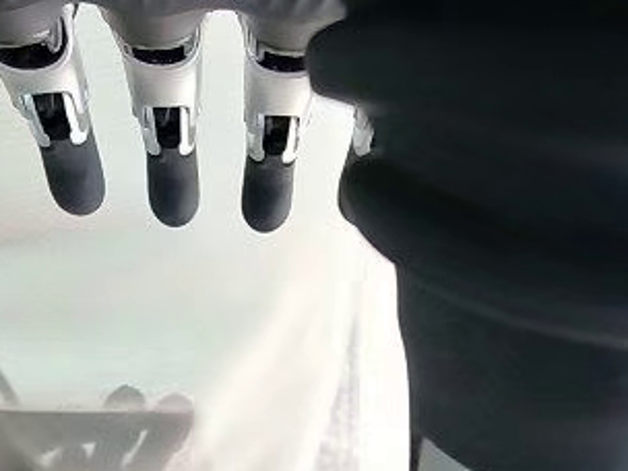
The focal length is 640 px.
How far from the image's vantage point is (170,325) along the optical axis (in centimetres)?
26.9

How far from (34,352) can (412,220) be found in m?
0.209

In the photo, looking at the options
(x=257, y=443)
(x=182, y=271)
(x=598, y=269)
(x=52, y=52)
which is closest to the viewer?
(x=598, y=269)

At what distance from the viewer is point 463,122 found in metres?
0.063

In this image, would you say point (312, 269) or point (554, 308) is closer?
point (554, 308)

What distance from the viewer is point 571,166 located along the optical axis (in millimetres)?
59

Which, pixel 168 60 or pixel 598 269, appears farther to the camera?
pixel 168 60

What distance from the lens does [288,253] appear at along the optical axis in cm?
30.2

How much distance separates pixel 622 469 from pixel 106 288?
7.98 inches

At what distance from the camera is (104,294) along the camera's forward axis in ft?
0.795

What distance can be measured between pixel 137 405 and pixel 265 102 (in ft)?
0.614

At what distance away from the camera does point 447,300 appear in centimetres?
7.3

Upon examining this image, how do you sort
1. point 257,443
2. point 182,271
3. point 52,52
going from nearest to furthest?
point 52,52, point 182,271, point 257,443

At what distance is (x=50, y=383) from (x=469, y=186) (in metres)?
0.226

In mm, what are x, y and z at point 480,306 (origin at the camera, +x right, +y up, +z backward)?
(17, -8, -70)

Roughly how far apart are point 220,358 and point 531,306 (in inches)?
9.46

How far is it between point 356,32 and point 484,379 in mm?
40

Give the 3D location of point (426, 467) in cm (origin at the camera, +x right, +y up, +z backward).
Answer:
(1.6, -3.3, -9.0)

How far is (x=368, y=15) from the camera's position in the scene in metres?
0.066

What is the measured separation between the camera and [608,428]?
73 millimetres

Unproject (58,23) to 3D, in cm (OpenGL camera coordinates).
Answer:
(-4.1, 3.4, -10.5)

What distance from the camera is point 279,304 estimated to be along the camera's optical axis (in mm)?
308

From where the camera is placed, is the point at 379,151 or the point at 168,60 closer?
the point at 379,151
